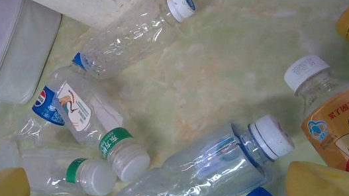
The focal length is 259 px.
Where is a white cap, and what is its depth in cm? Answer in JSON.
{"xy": [271, 136], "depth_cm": 18.9}
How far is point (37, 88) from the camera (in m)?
0.53
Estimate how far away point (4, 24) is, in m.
0.50
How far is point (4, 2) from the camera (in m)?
0.54
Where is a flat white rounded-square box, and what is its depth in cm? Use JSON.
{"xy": [4, 50], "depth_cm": 47.5}
